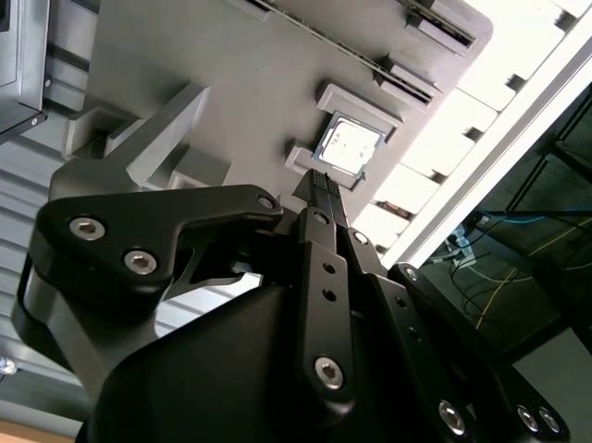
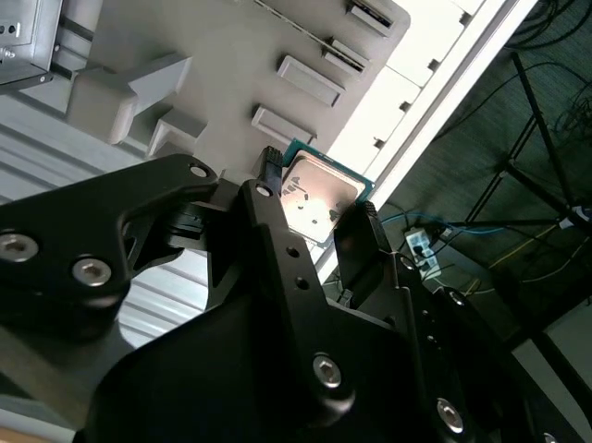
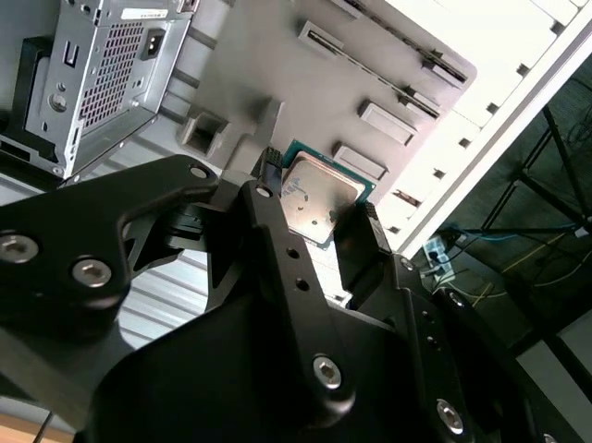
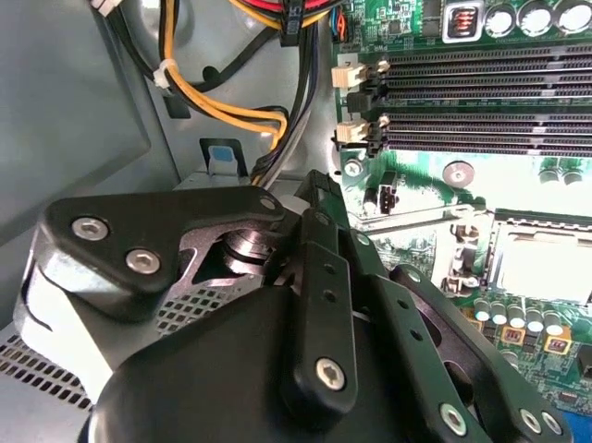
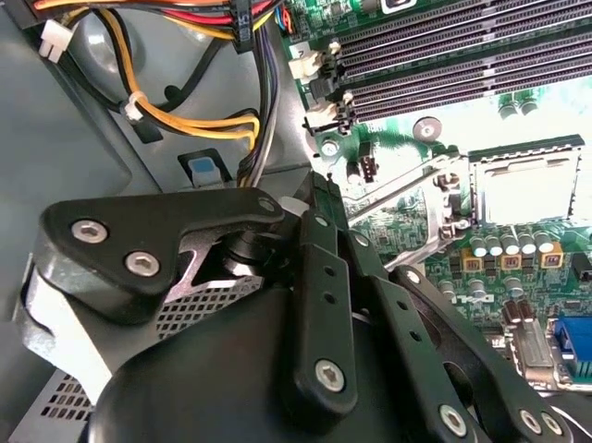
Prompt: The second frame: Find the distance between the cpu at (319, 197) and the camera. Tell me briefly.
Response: Around 14.7 cm.

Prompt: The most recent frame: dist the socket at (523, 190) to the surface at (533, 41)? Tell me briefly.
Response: About 5.8 cm, straight-line.

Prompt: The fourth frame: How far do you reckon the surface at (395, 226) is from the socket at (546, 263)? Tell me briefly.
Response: roughly 6.0 cm

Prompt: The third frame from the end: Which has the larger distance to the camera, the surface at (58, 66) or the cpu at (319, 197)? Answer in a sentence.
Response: The surface at (58, 66) is farther.

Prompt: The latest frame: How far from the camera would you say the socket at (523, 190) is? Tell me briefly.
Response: Looks like 15.2 cm.

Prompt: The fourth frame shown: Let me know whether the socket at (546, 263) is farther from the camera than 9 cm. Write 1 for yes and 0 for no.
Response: 1

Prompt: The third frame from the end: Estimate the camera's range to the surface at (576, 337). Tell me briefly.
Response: Depth: 119.3 cm.

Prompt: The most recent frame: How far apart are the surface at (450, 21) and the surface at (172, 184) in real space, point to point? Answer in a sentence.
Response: I'd say 16.0 cm.

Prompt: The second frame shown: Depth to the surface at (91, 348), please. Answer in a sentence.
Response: It's roughly 6.2 cm from the lens.

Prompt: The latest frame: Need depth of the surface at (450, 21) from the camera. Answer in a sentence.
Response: I'd estimate 12.1 cm.

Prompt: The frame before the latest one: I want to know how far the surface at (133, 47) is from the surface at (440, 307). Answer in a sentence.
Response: That's roughly 17.6 cm.

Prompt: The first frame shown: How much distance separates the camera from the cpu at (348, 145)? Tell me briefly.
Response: Somewhere near 24.8 cm.

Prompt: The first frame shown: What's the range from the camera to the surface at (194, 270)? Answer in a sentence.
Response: The depth is 10.5 cm.

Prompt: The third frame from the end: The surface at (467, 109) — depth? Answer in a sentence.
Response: The surface at (467, 109) sits about 35.5 cm away.

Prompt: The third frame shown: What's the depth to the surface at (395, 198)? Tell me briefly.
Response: About 40.4 cm.

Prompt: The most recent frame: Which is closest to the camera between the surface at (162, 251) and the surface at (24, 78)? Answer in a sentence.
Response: That would be the surface at (162, 251).

